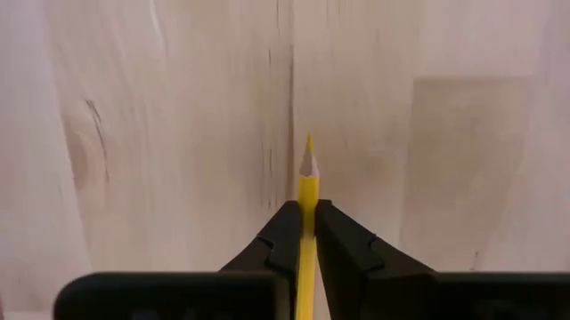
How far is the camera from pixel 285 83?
110 mm

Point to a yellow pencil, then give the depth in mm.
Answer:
(307,190), 104 mm

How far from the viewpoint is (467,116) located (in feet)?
0.366

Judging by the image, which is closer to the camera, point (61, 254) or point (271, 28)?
point (271, 28)

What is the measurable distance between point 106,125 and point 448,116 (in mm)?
135

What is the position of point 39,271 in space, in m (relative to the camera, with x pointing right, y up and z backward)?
(-0.110, -0.050, -0.130)

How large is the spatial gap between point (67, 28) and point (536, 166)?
0.190 m

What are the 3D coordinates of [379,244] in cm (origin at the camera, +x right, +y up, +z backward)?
(2.4, -2.0, -7.1)

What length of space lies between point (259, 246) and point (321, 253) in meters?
0.033

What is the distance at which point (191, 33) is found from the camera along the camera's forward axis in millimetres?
106

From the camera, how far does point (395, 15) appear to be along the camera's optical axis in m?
0.104

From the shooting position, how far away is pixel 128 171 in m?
0.119

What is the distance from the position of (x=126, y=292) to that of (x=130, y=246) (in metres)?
0.106

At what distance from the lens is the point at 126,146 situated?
116 mm

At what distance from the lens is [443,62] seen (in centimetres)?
10.7

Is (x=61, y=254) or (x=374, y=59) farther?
(x=61, y=254)

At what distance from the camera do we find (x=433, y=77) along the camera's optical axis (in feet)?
0.356

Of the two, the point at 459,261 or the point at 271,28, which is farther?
the point at 459,261
